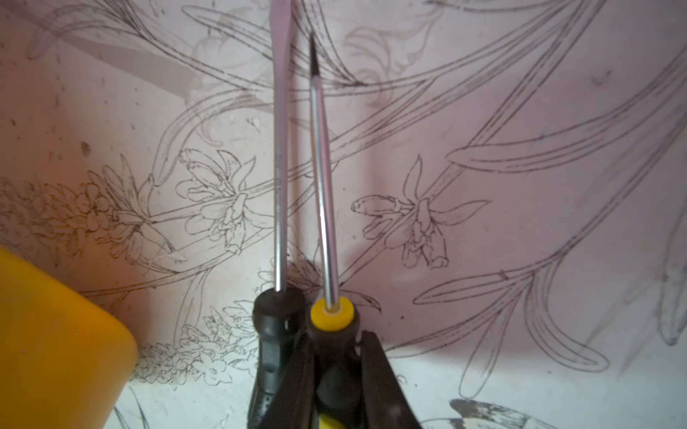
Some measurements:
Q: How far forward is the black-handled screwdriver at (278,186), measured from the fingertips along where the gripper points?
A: The black-handled screwdriver at (278,186): 2.6 centimeters.
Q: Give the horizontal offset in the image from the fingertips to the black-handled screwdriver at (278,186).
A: About 2.4 centimeters to the left.
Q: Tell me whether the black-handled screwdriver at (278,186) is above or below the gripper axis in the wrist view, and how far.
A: Roughly 5.4 centimeters up.
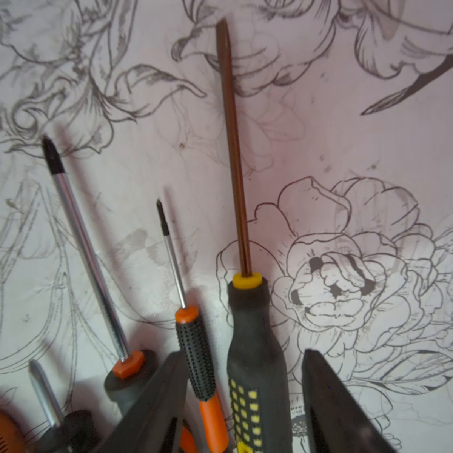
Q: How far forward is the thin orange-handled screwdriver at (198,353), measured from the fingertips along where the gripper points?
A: The thin orange-handled screwdriver at (198,353): 2.1 centimeters.
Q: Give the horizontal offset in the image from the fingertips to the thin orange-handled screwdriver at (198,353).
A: About 2.3 centimeters to the left.
